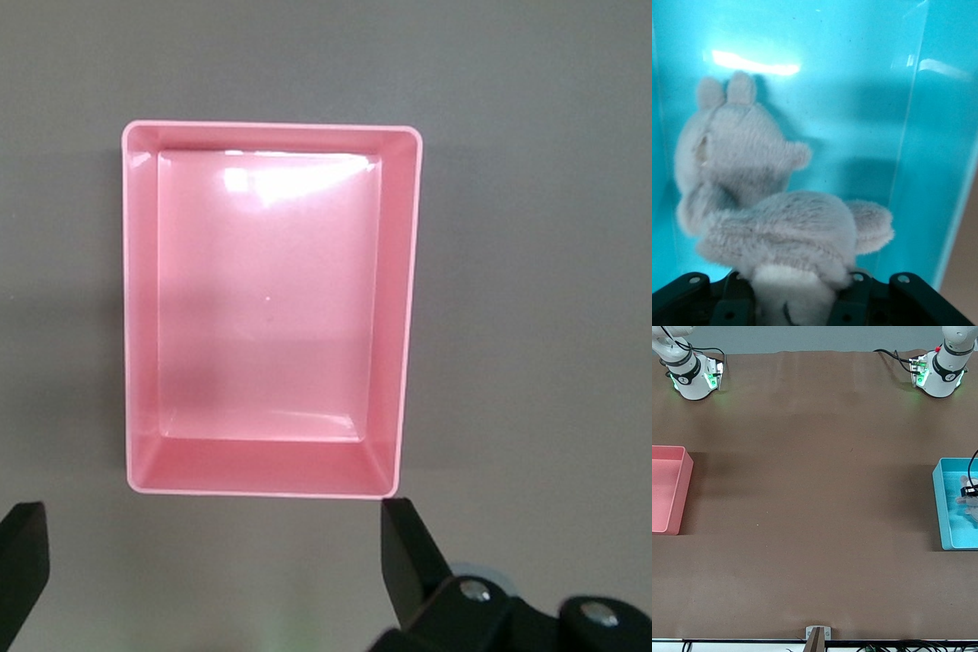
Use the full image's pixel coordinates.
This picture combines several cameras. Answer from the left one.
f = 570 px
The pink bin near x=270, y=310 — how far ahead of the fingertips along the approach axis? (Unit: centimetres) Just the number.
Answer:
41.3
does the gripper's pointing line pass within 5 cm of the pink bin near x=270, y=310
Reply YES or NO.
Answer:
YES.
